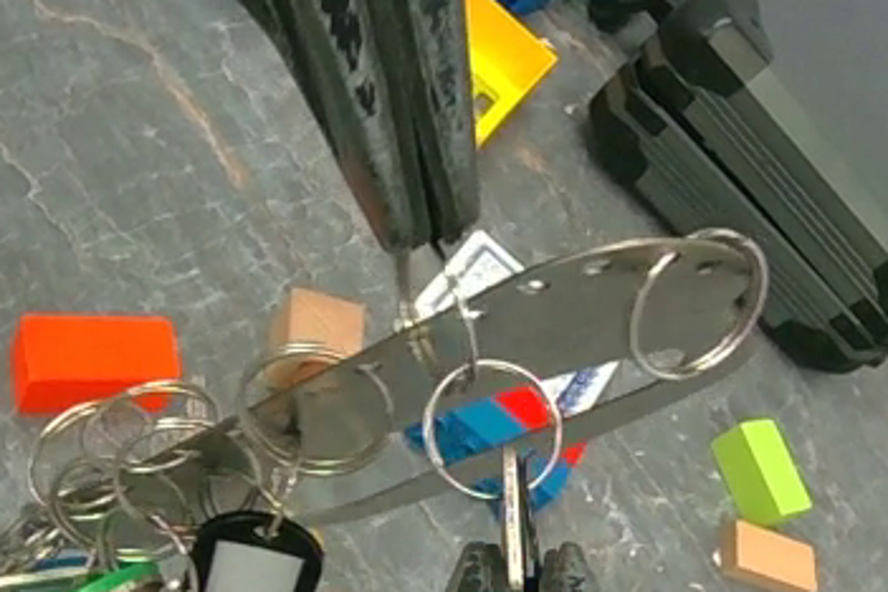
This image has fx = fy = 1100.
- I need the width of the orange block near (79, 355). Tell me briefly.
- The orange block near (79, 355): about 1.1 inches.
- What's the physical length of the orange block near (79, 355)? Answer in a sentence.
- That's around 2.1 inches.
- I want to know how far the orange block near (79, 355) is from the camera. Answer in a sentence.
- That's 14.5 inches.
